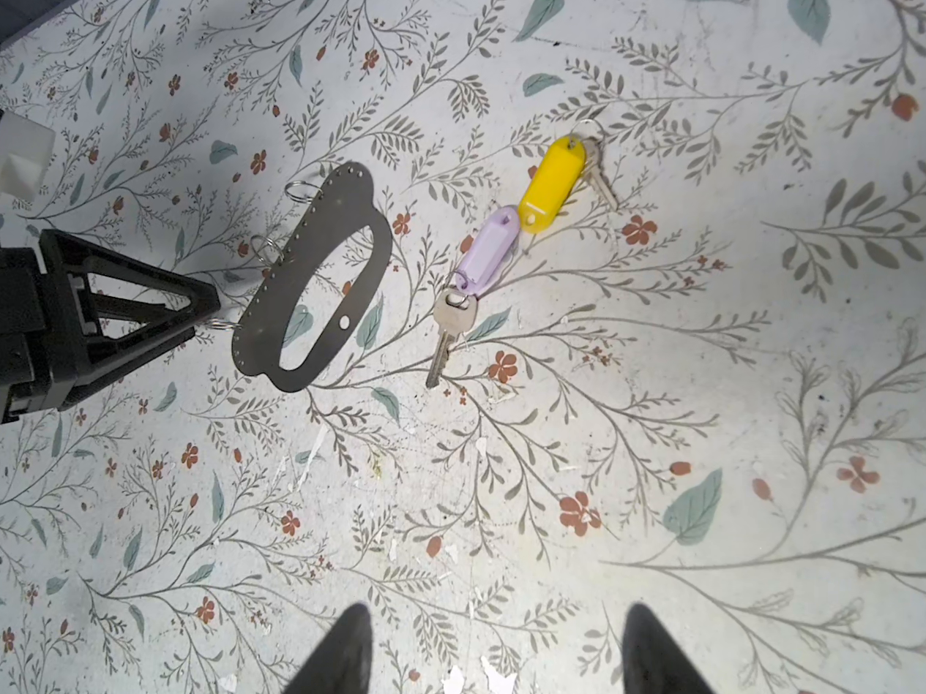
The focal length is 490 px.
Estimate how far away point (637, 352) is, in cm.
22.6
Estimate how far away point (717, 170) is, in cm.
22.1
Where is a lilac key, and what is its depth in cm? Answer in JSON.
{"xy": [476, 273], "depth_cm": 26.1}
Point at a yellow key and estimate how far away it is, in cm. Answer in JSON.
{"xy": [564, 159], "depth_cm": 24.6}
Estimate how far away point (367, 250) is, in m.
0.30
